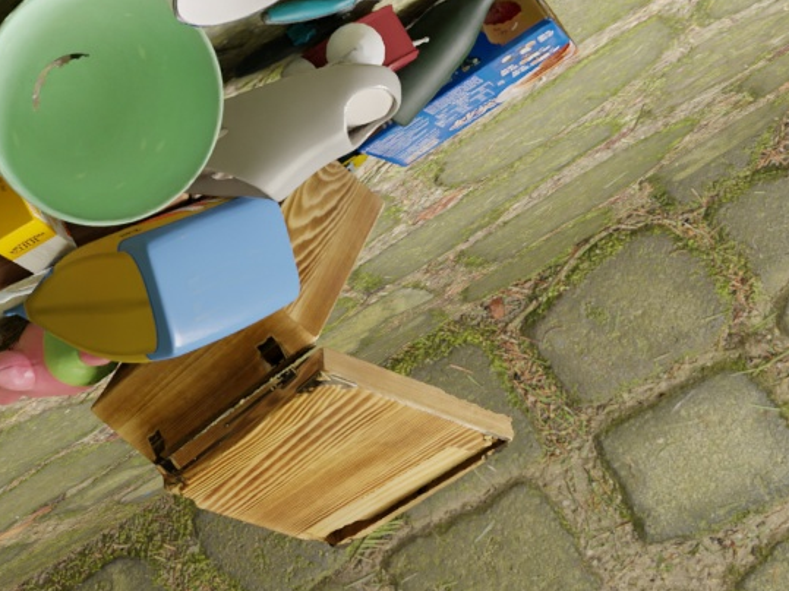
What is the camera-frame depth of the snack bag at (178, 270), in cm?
111.1
